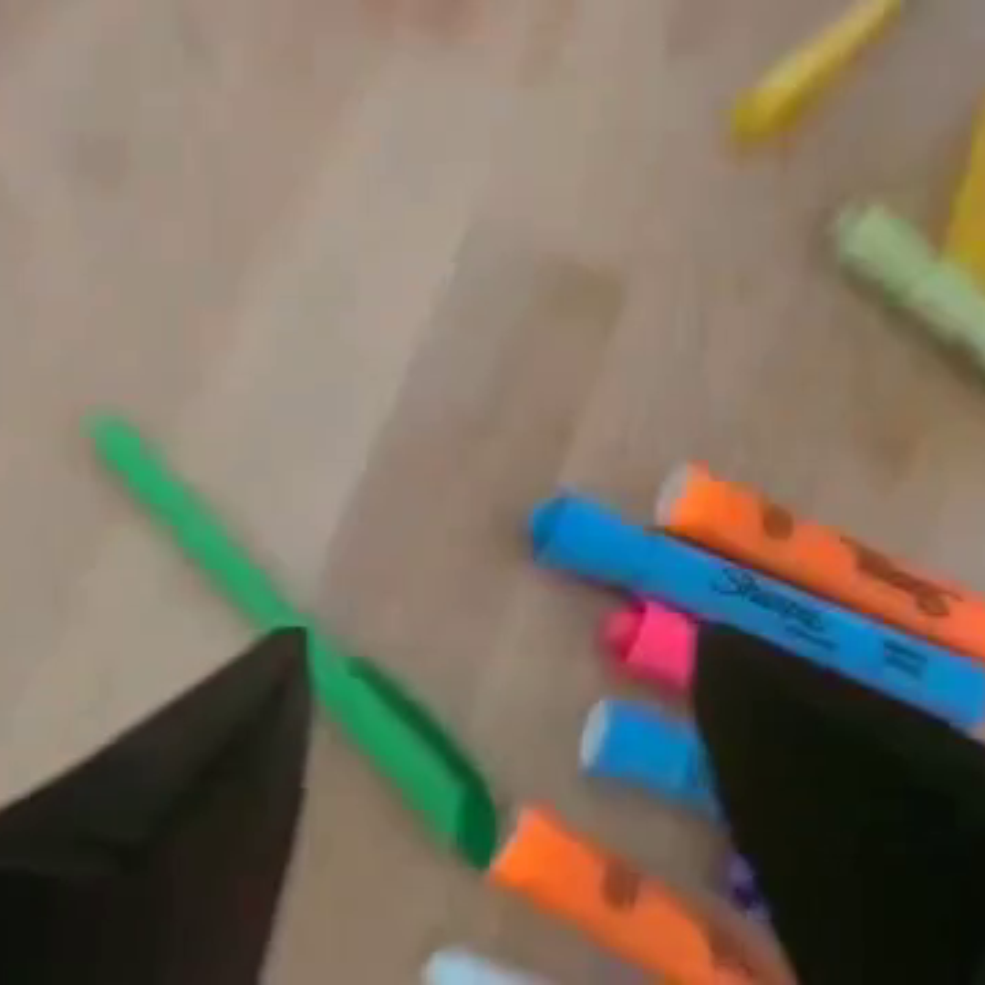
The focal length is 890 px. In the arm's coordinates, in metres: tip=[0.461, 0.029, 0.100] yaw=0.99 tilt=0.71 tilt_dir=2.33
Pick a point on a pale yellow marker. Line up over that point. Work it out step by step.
Pale yellow marker: at (805, 69)
Spot straight below the gripper: (371, 728)
Gap right in the picture ≈ 0.135 m
Gap up in the picture ≈ 0.204 m
Picture right, in the arm's axes = (cos(yaw), sin(yaw)) = (cos(0.99), sin(0.99)) = (0.549, 0.836)
Picture up, in the arm's axes = (-sin(yaw), cos(yaw)) = (-0.836, 0.549)
Move = gap right × picture right + gap up × picture up = 0.135 × (0.549, 0.836) + 0.204 × (-0.836, 0.549) = (-0.096, 0.225) m
New position = tip + move = (0.461, 0.029) + (-0.096, 0.225) = (0.365, 0.254) m
Length of the move = √((-0.096)² + 0.225²) = 0.245 m
Lined up before moving (within 0.02 m)? 0.245 ≥ 0.02, so no
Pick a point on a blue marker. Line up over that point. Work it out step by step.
Blue marker: at (586, 543)
Spot straight below the gripper: (371, 728)
Gap right in the picture ≈ 0.049 m
Gap up in the picture ≈ 0.042 m
Picture right, in the arm's axes = (cos(yaw), sin(yaw)) = (cos(0.99), sin(0.99)) = (0.549, 0.836)
Picture up, in the arm's axes = (-sin(yaw), cos(yaw)) = (-0.836, 0.549)
Move = gap right × picture right + gap up × picture up = 0.049 × (0.549, 0.836) + 0.042 × (-0.836, 0.549) = (-0.008, 0.064) m
New position = tip + move = (0.461, 0.029) + (-0.008, 0.064) = (0.453, 0.093) m
Length of the move = √((-0.008)² + 0.064²) = 0.064 m
Lined up before moving (within 0.02 m)? 0.064 ≥ 0.02, so no
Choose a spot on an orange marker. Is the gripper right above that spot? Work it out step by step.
Orange marker: at (715, 515)
Spot straight below the gripper: (371, 728)
Gap right in the picture ≈ 0.083 m
Gap up in the picture ≈ 0.050 m
Picture right, in the arm's axes = (cos(yaw), sin(yaw)) = (cos(0.99), sin(0.99)) = (0.549, 0.836)
Picture up, in the arm's axes = (-sin(yaw), cos(yaw)) = (-0.836, 0.549)
Move = gap right × picture right + gap up × picture up = 0.083 × (0.549, 0.836) + 0.050 × (-0.836, 0.549) = (0.004, 0.097) m
New position = tip + move = (0.461, 0.029) + (0.004, 0.097) = (0.465, 0.126) m
Length of the move = √(0.004² + 0.097²) = 0.097 m
Lined up (within 0.02 m)? 0.097 ≥ 0.02, so no
